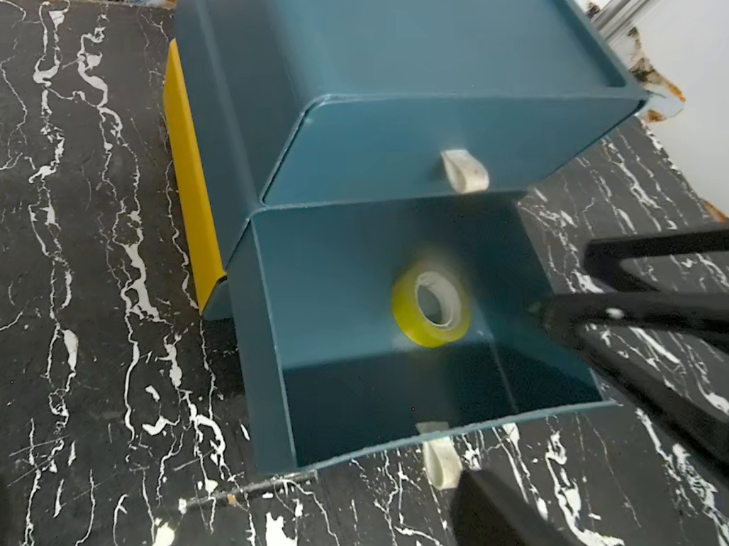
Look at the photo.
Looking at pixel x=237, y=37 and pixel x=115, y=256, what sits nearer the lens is pixel x=237, y=37.
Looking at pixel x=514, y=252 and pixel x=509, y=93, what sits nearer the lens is pixel x=509, y=93.
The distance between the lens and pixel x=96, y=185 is 34.3 cm.
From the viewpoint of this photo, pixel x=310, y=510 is 33.4 cm away.
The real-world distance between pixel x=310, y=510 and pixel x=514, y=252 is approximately 20.8 cm.
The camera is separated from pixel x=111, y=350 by 30.5 cm.
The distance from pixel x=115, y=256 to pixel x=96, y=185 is 6.3 cm.
